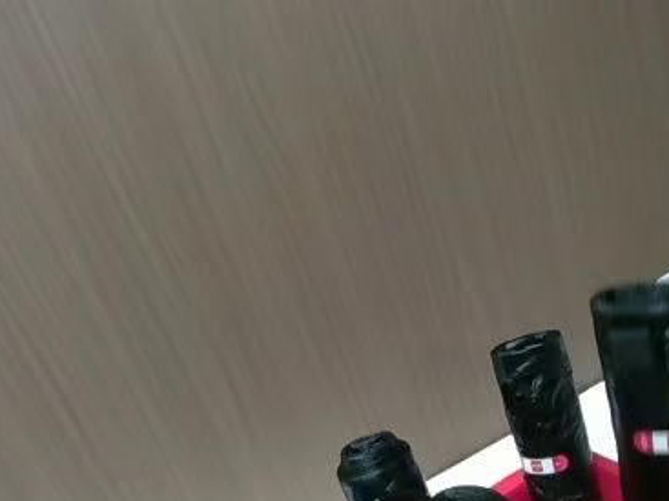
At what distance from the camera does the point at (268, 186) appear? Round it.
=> I'd estimate 22 in.
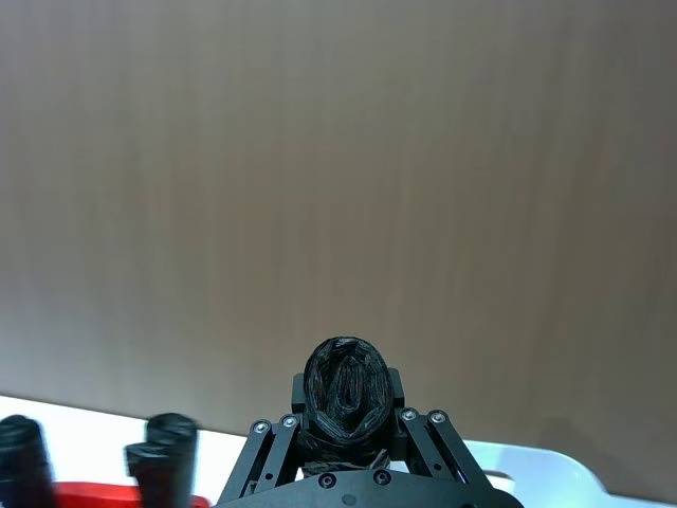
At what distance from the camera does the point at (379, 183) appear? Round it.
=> I'd estimate 16 in.
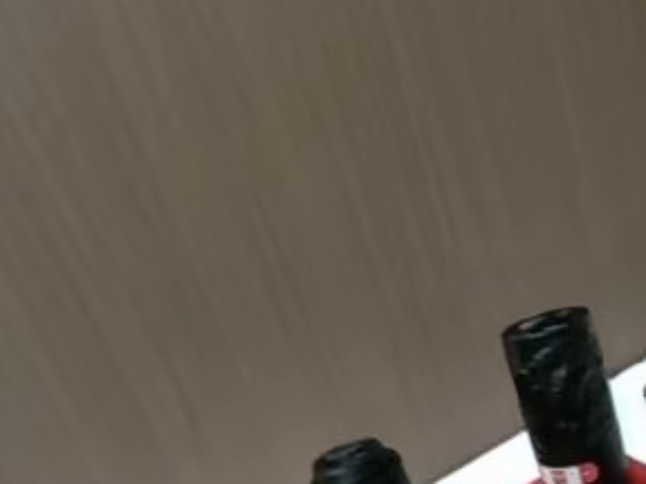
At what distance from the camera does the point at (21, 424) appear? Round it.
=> I'd estimate 21 in.
